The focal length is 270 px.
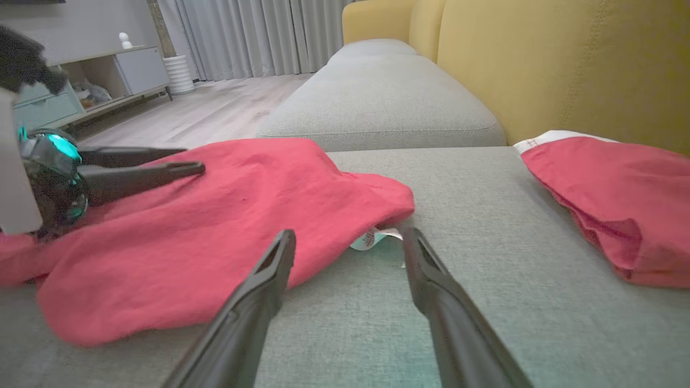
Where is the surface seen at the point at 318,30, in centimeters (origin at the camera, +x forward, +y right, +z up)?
(307.2, -31.1, 216.3)

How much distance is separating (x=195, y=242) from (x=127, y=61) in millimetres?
2881

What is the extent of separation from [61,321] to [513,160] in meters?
0.408

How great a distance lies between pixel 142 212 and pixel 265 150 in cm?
10.0

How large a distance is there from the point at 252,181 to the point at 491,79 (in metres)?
0.700

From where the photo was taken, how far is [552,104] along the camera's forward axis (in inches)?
17.42

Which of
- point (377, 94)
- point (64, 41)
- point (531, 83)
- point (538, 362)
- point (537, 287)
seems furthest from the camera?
point (64, 41)

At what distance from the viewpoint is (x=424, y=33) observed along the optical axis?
1.532 metres

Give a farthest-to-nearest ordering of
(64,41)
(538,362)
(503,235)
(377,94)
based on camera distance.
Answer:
1. (64,41)
2. (377,94)
3. (503,235)
4. (538,362)

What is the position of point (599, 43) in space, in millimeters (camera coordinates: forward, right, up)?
(361, 367, 249)

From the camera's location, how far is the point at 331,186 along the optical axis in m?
0.191

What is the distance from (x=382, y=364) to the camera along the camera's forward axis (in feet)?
0.427

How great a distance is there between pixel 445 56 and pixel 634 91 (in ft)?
2.983

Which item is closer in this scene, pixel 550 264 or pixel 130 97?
pixel 550 264

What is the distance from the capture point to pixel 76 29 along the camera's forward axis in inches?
76.99

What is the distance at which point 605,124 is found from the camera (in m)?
0.410

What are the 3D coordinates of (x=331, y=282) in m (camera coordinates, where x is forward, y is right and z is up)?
(0.169, -0.009, -0.042)

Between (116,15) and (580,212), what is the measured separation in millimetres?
3612

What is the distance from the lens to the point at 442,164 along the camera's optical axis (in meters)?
0.304

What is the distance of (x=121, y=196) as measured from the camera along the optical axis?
0.186 m

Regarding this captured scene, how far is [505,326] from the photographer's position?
0.462ft

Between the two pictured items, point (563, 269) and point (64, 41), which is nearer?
point (563, 269)
